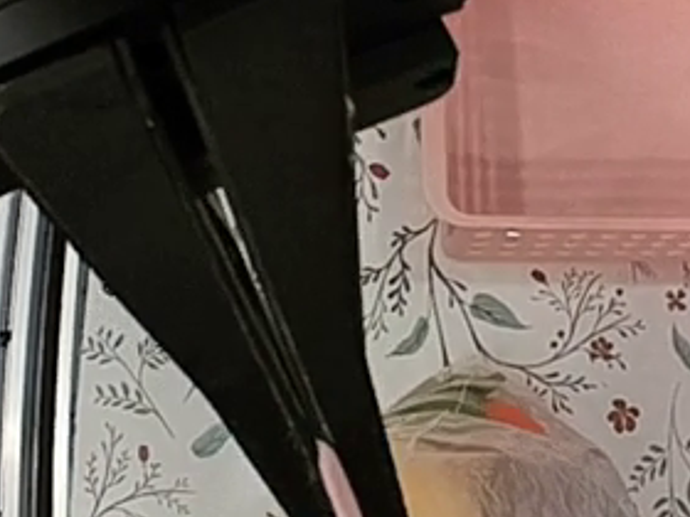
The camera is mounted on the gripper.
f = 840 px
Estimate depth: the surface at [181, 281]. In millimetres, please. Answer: Around 98 mm.
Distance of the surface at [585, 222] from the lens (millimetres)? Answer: It's 345 mm away.
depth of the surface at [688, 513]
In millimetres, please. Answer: 385 mm or so.
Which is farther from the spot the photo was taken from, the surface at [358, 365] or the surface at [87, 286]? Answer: I'd go with the surface at [87, 286].
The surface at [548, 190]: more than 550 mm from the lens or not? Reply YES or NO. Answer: NO
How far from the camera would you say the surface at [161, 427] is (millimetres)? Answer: I'd say 407 mm.
